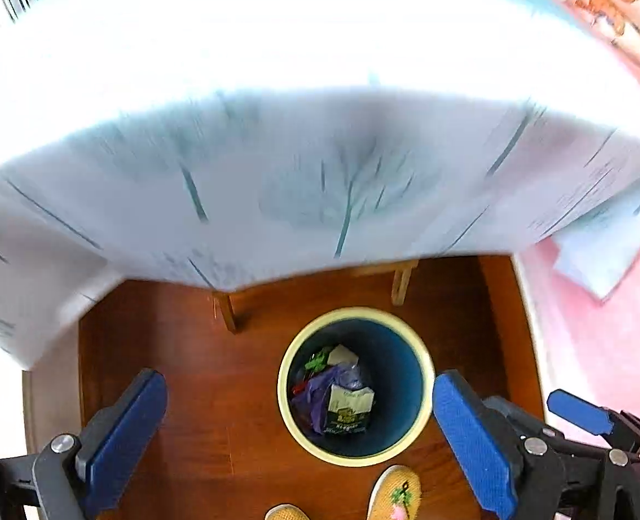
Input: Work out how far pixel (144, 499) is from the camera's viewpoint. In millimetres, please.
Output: 546 millimetres
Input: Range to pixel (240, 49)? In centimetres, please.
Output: 12.1 centimetres
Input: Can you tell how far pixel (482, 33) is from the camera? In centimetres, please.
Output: 16.0 centimetres
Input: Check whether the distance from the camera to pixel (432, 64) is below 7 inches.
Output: yes
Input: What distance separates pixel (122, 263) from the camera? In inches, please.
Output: 8.5 inches
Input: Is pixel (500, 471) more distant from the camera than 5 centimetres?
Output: yes
